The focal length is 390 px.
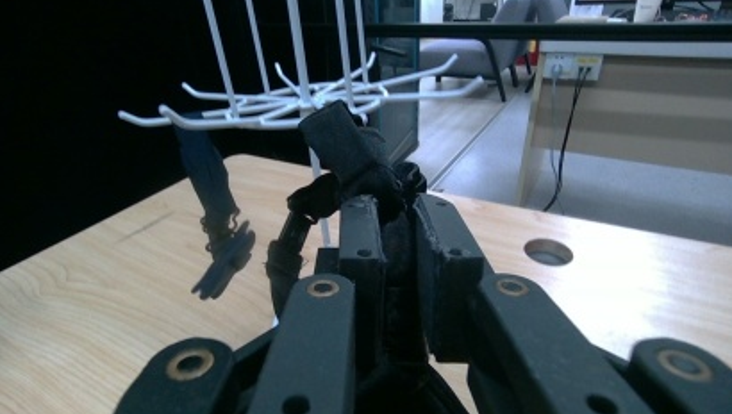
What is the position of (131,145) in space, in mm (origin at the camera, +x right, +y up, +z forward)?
(-701, 184, 1146)

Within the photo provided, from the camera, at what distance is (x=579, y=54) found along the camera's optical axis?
4.097 ft

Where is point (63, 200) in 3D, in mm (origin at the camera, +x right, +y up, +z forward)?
(-795, 16, 1003)

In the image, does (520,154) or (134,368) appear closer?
(134,368)

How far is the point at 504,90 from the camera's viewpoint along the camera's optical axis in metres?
3.332

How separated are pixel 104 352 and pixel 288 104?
27.9 cm

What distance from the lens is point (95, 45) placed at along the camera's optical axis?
3.305 ft

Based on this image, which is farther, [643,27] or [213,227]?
[643,27]

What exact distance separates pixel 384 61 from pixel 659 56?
3.040ft

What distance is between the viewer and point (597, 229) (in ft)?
1.494

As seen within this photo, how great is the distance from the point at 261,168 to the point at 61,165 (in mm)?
693

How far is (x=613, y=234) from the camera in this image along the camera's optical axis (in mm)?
444

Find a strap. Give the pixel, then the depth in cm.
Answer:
(347, 163), 11.4 cm

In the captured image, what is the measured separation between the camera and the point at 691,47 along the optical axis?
3.689 feet

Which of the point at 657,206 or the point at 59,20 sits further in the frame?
the point at 657,206

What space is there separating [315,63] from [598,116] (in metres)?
1.001

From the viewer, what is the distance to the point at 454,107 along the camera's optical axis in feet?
9.870

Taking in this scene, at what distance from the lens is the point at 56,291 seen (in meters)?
0.408
